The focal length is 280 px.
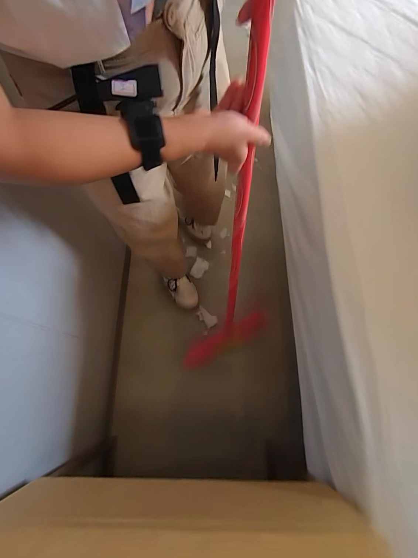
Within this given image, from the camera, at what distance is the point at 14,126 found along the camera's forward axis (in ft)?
0.750

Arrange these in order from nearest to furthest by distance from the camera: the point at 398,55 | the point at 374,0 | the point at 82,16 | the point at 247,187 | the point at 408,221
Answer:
the point at 82,16, the point at 247,187, the point at 408,221, the point at 398,55, the point at 374,0

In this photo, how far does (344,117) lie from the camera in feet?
2.232

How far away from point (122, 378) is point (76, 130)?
0.928 meters

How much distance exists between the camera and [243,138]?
0.335 metres

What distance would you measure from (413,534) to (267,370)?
2.202 ft

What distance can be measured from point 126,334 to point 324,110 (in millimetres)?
960

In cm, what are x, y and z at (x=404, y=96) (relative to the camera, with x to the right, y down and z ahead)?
(48.4, -45.1, 68.1)

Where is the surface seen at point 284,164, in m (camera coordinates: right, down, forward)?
(0.229, -0.348, 0.839)

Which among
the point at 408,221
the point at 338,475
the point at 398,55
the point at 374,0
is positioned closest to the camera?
the point at 338,475

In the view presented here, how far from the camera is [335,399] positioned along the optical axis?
52.7 cm

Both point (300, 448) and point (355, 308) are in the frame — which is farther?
point (300, 448)

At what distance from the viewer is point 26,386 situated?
63.3 centimetres

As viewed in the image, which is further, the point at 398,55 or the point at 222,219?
the point at 222,219

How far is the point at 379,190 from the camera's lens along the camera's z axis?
613mm

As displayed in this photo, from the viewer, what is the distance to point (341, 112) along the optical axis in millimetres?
686

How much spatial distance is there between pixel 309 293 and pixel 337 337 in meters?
0.155

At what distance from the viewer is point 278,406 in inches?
39.50

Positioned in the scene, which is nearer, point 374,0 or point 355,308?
point 355,308

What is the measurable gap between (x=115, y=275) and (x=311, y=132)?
757mm

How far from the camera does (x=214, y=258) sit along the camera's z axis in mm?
1164

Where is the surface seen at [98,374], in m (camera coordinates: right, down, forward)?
(-0.346, 0.297, 0.857)

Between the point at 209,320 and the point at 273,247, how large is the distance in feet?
1.237
